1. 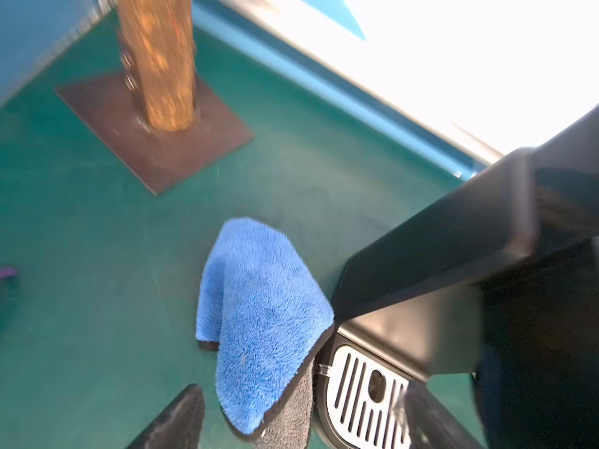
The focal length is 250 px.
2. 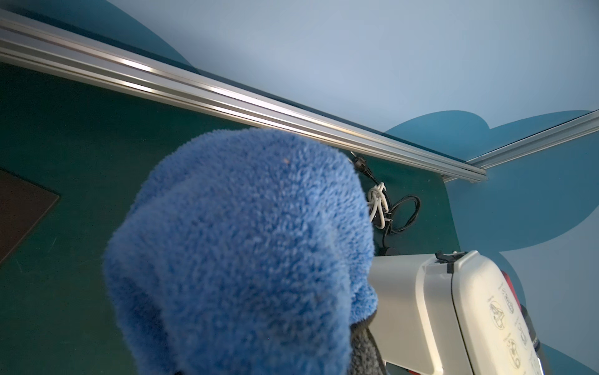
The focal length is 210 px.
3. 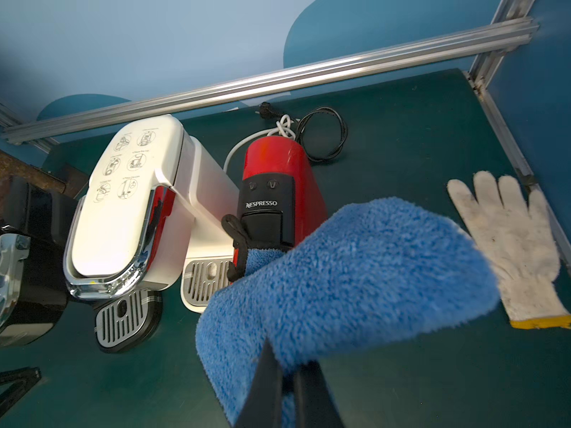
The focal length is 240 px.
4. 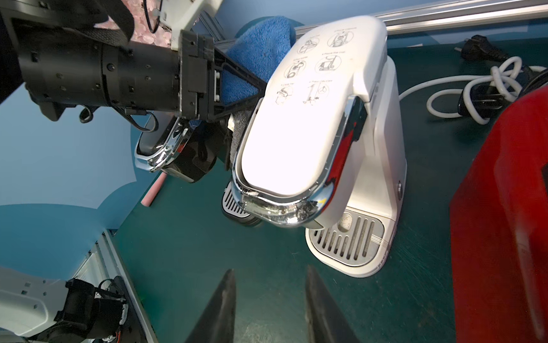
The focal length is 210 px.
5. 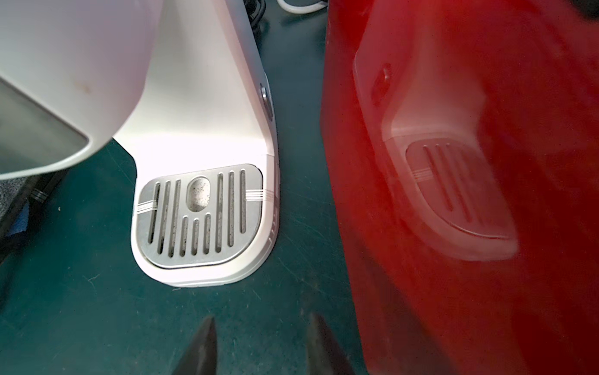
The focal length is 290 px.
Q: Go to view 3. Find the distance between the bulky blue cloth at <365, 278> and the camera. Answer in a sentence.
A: Relative to the camera, the bulky blue cloth at <365, 278> sits at a depth of 7 cm.
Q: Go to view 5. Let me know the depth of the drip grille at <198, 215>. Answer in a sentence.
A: The camera is separated from the drip grille at <198, 215> by 21 cm.
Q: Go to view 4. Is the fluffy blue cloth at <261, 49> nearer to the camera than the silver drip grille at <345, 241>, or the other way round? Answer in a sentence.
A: Between the silver drip grille at <345, 241> and the fluffy blue cloth at <261, 49>, the one more in the foreground is the fluffy blue cloth.
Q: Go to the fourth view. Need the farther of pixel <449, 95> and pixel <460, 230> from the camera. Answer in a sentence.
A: Out of pixel <449, 95> and pixel <460, 230>, the one further from the camera is pixel <449, 95>.
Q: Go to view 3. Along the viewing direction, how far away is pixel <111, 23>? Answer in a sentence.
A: From where the picture was taken, pixel <111, 23> is about 46 cm away.
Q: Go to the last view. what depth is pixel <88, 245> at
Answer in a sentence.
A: The camera sees pixel <88, 245> at a depth of 23 cm.
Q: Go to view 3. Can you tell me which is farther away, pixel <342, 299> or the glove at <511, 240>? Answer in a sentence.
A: Of the pair pixel <342, 299> and the glove at <511, 240>, the one farther out is the glove at <511, 240>.
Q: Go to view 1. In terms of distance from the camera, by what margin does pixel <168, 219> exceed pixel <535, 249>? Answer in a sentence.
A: The depth offset of pixel <168, 219> relative to pixel <535, 249> is 13 cm.
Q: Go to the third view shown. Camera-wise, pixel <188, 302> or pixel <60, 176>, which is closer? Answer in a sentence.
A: In the depth comparison of pixel <188, 302> and pixel <60, 176>, the closer one is pixel <188, 302>.
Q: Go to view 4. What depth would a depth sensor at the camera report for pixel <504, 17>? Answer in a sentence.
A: As far as I can tell, pixel <504, 17> is 32 cm from the camera.
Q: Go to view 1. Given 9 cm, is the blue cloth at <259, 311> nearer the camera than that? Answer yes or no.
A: no
